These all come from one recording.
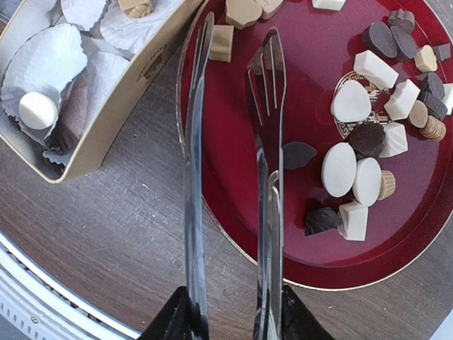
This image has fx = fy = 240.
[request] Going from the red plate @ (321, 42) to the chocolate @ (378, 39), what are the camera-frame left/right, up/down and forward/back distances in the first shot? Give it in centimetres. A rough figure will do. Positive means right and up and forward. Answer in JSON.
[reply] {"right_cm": 5, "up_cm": 0, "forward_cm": -2}
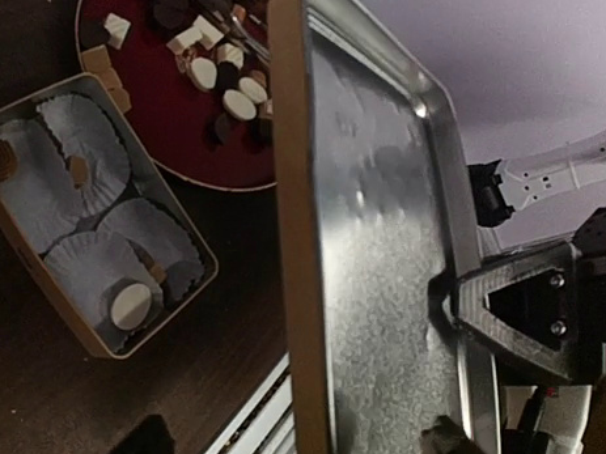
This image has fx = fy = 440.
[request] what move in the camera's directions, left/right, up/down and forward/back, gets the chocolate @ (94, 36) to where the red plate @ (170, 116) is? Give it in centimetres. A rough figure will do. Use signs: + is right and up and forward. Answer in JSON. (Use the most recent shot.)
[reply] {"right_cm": 6, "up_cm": -7, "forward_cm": 6}
